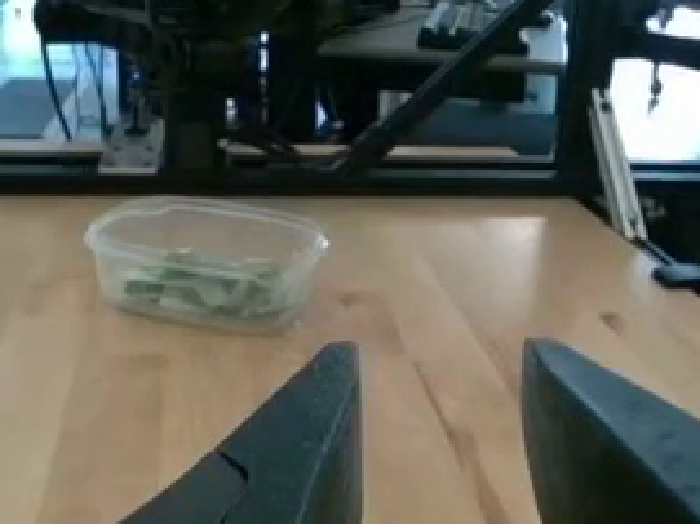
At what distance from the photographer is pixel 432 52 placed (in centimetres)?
122.9

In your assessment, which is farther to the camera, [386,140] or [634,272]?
[386,140]

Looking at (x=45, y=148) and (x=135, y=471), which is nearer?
(x=135, y=471)

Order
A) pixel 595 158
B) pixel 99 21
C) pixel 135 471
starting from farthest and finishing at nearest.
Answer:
pixel 595 158, pixel 99 21, pixel 135 471

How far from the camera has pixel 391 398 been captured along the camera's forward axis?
45.0 centimetres

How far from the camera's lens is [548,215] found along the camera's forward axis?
0.748 metres

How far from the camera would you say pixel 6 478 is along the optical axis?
372 millimetres

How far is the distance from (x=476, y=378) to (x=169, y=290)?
193 millimetres

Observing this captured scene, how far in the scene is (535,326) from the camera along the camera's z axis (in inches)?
21.24

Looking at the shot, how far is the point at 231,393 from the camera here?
17.60 inches

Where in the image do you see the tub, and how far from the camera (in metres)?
(207, 264), 0.512 metres

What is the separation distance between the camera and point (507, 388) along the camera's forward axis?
0.468 meters

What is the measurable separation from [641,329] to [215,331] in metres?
0.273

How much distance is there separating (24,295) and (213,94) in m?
0.267

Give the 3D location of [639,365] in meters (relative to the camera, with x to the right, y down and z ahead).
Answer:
(0.172, 0.061, 0.499)

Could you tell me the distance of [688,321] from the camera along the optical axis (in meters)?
0.561

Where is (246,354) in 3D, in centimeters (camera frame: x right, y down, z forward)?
(-5.9, 5.3, 48.7)

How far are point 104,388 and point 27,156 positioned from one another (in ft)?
1.282
